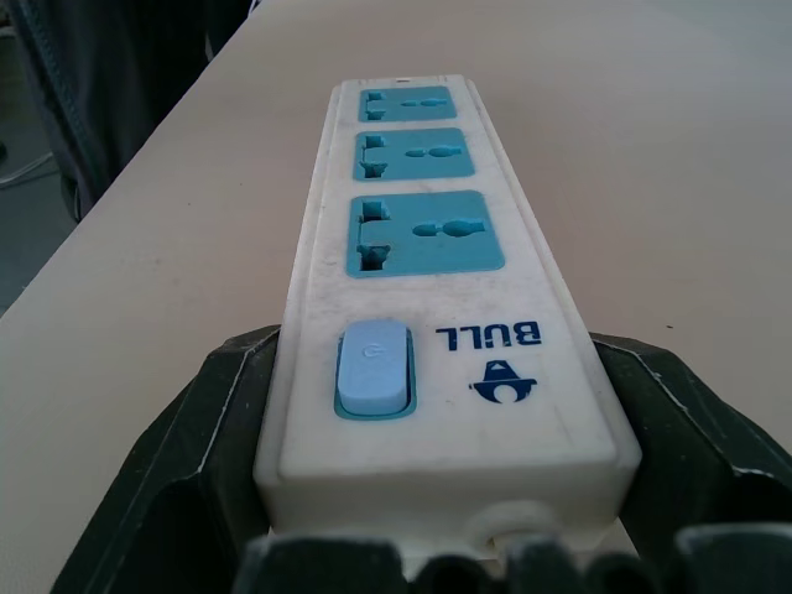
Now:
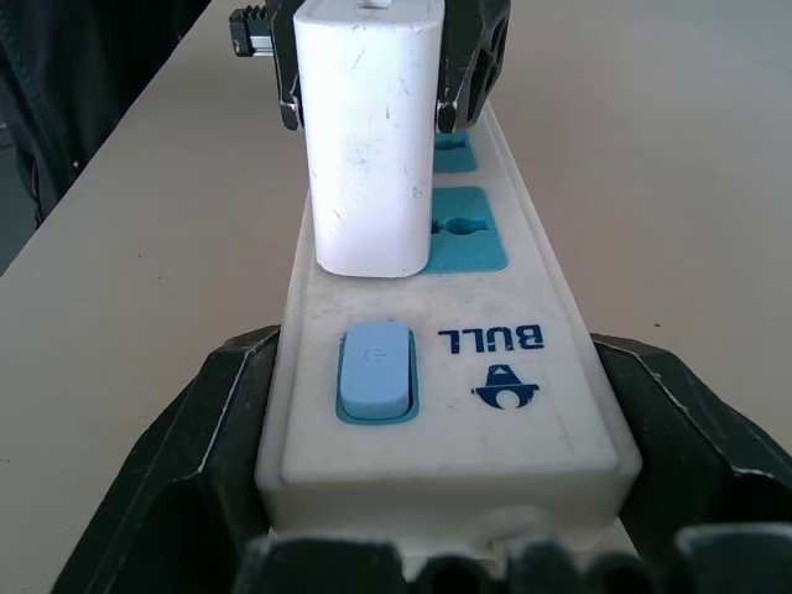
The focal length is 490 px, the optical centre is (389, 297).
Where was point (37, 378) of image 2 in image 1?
[66, 379]
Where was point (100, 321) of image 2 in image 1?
[125, 327]
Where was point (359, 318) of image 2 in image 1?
[354, 315]
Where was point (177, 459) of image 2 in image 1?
on the gripper
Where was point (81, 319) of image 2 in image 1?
[107, 326]
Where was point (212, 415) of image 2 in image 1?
on the gripper
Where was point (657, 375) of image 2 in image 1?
on the gripper
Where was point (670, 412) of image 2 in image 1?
on the gripper
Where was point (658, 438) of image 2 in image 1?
on the gripper
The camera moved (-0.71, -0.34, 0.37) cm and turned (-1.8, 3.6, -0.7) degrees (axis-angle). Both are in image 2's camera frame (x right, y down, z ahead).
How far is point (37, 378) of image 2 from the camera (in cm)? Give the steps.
In image 1: (66, 379)
Lens distortion: small
Without the rotation = (66, 379) rotated by (1.8, -3.6, 0.7) degrees = (21, 362)
Shift in x = 21 - 37 = -16 px
Pixels from centre = 21 - 389 = -368 px
Depth = (focal length * move right - pixels from centre * move ahead) / shift = (490 * (-0.71) - (-368) * 0.37) / (-16) = (-347.9 - (-136.16)) / (-16) = -211.74 / (-16) = 13.2 cm
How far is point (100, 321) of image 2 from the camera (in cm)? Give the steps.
In image 1: (125, 327)
Lens distortion: small
Without the rotation = (125, 327) rotated by (1.8, -3.6, 0.7) degrees = (84, 309)
Shift in x = 84 - 100 = -16 px
Pixels from centre = 84 - 389 = -305 px
Depth = (focal length * move right - pixels from centre * move ahead) / shift = (490 * (-0.71) - (-305) * 0.37) / (-16) = (-347.9 - (-112.85)) / (-16) = -235.05 / (-16) = 14.7 cm
